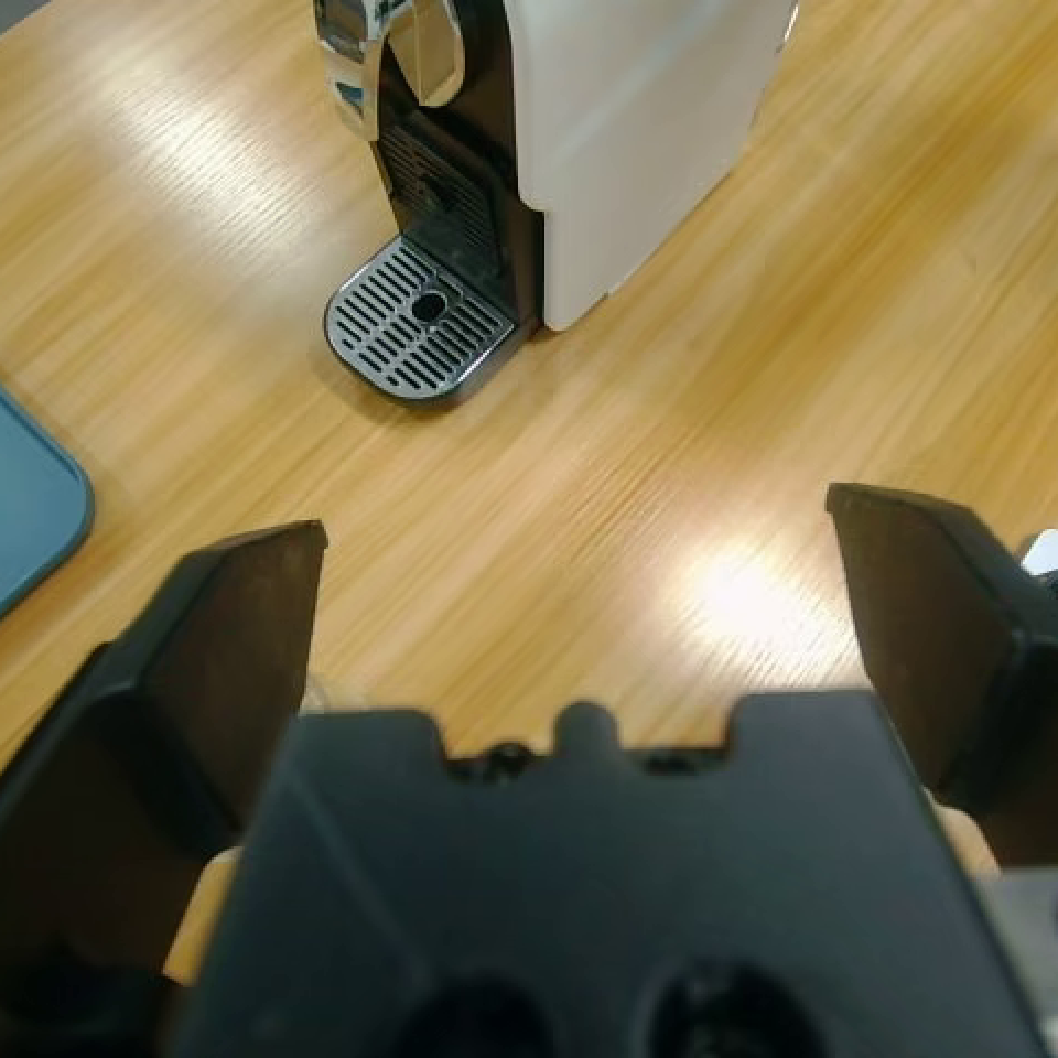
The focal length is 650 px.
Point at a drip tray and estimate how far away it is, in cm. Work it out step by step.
Location: (408, 325)
Edges: (349, 280), (472, 376)
Size in pixels = √((472 - 349)² + (376 - 280)²) = 156 px
True size ≈ 8.4 cm
Distance = focal length · true size / size in pixels = 650 · 8.4 / 156 = 35.0 cm
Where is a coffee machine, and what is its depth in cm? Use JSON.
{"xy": [545, 133], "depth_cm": 23.4}
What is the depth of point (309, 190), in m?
0.387
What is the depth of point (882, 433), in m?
0.370
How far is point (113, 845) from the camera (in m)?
0.072
